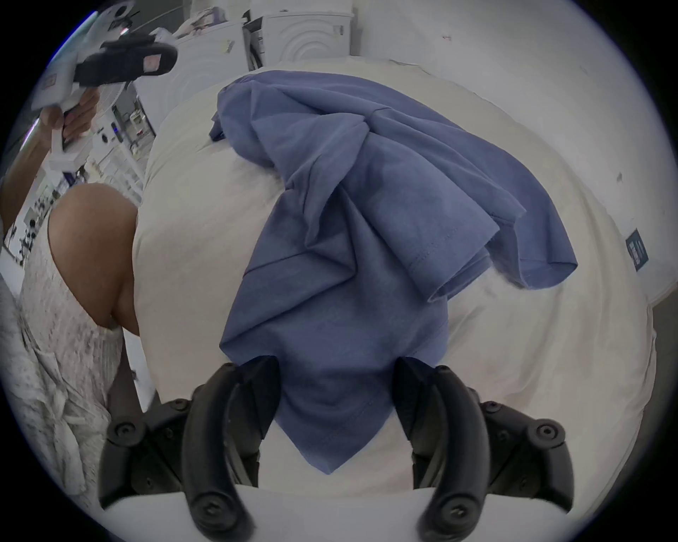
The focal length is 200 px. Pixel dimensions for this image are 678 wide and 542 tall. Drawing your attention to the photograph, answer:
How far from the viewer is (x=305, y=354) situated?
0.355 feet

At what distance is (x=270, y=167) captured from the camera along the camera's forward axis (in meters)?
0.176

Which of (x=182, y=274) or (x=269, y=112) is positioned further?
(x=269, y=112)

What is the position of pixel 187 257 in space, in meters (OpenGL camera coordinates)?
(-0.124, 0.012, -0.134)

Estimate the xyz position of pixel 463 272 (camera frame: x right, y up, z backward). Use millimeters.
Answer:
(75, -1, -107)

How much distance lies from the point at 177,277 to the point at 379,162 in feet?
0.581

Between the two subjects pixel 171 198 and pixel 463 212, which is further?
pixel 171 198

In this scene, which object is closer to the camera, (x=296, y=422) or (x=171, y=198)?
(x=296, y=422)

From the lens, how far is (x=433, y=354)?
0.366 feet

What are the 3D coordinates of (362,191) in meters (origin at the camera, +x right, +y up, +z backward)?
(0.016, 0.055, -0.131)

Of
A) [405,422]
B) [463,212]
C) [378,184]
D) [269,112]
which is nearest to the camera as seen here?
[405,422]

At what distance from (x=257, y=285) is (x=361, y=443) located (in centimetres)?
11.9

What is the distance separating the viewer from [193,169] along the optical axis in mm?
187

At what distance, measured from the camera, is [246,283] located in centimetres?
12.7

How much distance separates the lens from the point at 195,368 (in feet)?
0.330

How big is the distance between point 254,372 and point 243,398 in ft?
0.054

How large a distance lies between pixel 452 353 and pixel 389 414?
2.12 inches

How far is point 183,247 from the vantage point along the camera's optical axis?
0.454 ft

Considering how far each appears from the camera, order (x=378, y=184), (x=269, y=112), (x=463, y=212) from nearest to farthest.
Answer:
(x=463, y=212) → (x=378, y=184) → (x=269, y=112)

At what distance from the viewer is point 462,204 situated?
10.5 cm

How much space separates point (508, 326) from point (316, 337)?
0.442 feet

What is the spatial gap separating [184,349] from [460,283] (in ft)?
0.609

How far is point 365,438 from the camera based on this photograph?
0.089 meters
